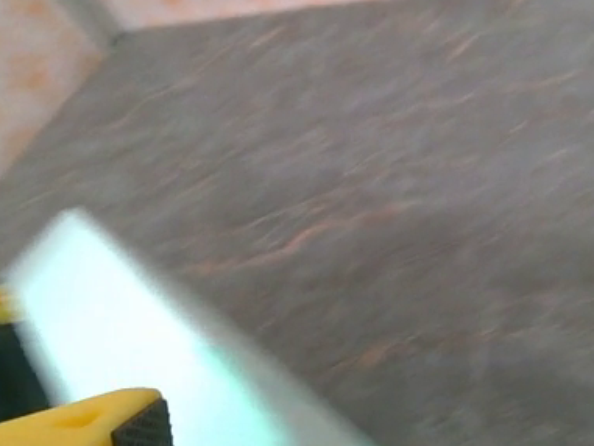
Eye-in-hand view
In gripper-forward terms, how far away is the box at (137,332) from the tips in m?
The box at (137,332) is 0.065 m ahead.
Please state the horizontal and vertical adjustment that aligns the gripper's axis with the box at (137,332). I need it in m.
Move the gripper 0.069 m to the left and 0.038 m down.
